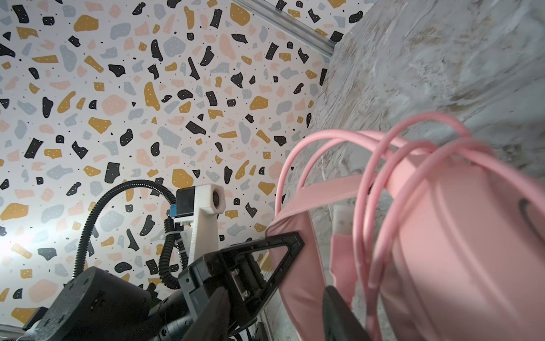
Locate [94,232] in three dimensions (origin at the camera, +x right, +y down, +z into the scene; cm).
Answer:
(-49.8, 16.3, 61.3)

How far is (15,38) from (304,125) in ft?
2.642

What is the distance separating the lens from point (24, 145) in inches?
22.95

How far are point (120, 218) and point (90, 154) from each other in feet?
0.609

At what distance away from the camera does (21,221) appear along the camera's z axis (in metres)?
0.579

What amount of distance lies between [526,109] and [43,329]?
407mm

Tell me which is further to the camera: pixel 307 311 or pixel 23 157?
pixel 23 157

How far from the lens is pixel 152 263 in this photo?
0.642 meters

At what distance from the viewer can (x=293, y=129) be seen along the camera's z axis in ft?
2.361

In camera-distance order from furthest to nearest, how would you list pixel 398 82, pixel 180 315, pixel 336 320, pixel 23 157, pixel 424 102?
pixel 23 157, pixel 398 82, pixel 424 102, pixel 180 315, pixel 336 320

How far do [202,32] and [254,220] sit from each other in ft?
1.840

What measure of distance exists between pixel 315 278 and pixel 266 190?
50.5cm

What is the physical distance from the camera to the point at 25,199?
581 mm

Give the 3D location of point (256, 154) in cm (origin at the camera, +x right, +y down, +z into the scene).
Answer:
(-5.0, -4.8, 69.8)

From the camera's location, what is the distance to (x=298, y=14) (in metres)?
0.663

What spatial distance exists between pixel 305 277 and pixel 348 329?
0.476ft

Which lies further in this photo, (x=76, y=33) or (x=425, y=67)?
(x=76, y=33)

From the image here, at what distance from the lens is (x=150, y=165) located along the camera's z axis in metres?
0.641

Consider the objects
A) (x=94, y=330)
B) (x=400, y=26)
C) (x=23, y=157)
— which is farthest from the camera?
(x=23, y=157)

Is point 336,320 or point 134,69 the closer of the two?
point 336,320

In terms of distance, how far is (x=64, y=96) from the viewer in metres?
0.599

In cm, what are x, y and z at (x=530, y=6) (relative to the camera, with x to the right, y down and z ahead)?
(22.2, -13.2, 18.7)

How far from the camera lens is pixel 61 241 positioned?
596 millimetres
